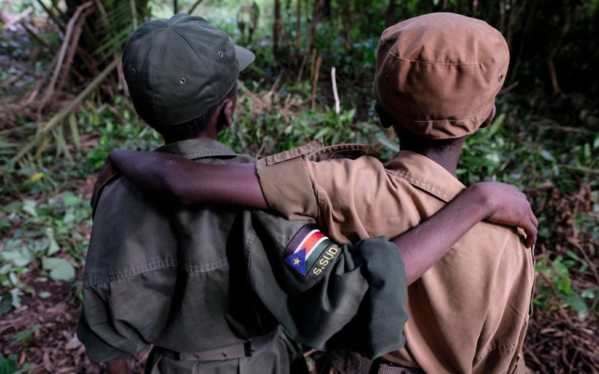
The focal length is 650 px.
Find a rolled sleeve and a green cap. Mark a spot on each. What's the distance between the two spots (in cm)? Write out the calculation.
Rolled sleeve: at (332, 291), depth ~ 83.9 cm
Green cap: at (180, 68), depth ~ 91.5 cm
Difference across the image ~ 36.8 cm
Depth difference = 91.5 - 83.9 = 7.6 cm
Total distance = sqrt(difference across the image**2 + depth difference**2) = sqrt(36.8**2 + 7.6**2) = 37.6 cm
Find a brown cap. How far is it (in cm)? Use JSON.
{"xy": [440, 73], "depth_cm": 87.3}
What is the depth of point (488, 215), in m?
0.897
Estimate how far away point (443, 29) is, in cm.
87.7
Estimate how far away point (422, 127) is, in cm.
91.7
